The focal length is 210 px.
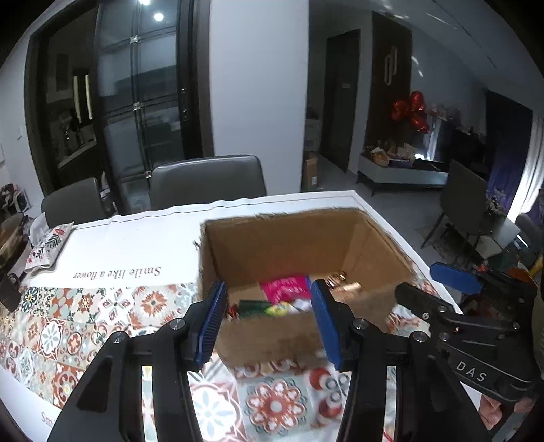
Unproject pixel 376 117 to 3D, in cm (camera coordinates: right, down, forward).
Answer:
(123.2, -124.2, 204.9)

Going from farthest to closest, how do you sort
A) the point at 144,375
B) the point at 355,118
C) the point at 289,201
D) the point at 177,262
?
the point at 355,118 → the point at 289,201 → the point at 177,262 → the point at 144,375

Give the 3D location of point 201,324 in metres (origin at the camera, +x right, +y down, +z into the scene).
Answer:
(-0.030, 0.043, 0.078)

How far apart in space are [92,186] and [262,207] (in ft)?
2.143

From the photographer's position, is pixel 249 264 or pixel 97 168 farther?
pixel 97 168

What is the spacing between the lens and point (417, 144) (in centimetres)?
221.9

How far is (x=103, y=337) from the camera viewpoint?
0.236 meters

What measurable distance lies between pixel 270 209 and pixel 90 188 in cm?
68.6

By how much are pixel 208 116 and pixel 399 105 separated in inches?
84.68

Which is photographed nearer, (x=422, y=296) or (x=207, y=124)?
(x=422, y=296)

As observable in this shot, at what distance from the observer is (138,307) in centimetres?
30.3

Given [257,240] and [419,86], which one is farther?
[419,86]

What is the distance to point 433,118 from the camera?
6.906 ft

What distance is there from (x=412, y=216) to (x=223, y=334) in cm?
237.3

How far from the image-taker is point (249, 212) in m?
0.562

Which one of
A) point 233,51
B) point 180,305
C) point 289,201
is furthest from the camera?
point 233,51

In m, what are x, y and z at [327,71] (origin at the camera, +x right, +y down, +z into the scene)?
(0.888, -2.392, 2.658)

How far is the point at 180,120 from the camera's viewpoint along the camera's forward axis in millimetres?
1141

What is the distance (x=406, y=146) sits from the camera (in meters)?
2.116

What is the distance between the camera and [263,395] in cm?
20.6

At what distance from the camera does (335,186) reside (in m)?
2.400

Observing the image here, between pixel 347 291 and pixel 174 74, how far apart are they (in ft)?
4.669

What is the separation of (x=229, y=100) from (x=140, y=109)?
0.606m
